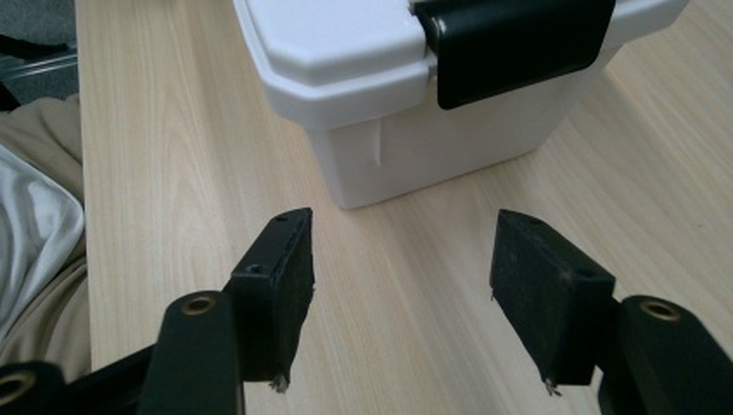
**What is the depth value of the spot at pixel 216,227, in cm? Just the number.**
25.3

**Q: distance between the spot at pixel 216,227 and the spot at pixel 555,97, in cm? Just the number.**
22.1

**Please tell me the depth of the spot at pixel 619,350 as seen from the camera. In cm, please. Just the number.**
6.6

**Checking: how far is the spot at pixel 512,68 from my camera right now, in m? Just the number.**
0.132

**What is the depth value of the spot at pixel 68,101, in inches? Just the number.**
15.5

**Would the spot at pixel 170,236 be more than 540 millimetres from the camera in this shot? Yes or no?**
No.

